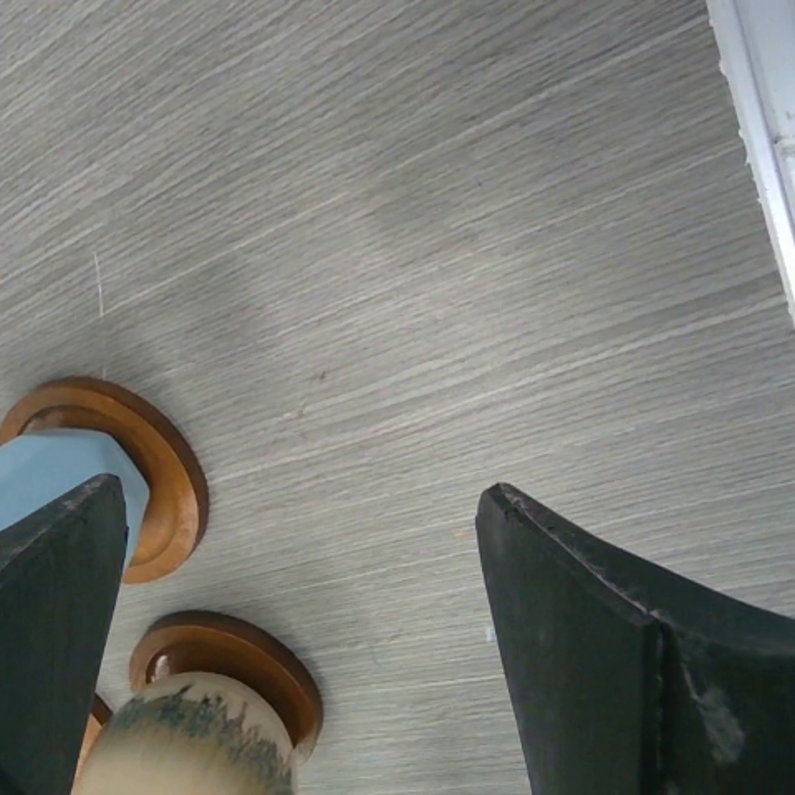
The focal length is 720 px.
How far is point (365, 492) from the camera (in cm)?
30.8
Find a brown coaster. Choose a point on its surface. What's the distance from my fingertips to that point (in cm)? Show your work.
Where the fingertips would meet: at (299, 493), depth ≈ 14.9 cm
Brown coaster: at (197, 641), depth ≈ 36.5 cm
Ahead = object depth - fingertip depth = 36.5 - 14.9 = 21.6 cm
Right of the fingertips ≈ -5.6 cm
Down from the fingertips ≈ 10.2 cm
Distance = √(ahead² + right² + down²) = √(21.6² + (-5.6)² + 10.2²) = 24.5 cm
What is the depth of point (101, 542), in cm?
13.2
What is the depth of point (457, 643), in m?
0.328
